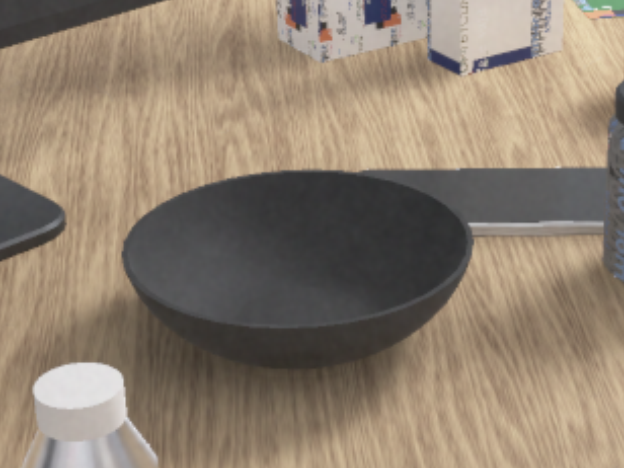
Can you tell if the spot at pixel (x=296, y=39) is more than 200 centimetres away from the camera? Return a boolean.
false
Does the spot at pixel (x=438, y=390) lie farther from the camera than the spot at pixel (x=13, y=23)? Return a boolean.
false
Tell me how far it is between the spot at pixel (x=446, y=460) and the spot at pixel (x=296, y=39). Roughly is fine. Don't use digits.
fifty-one centimetres
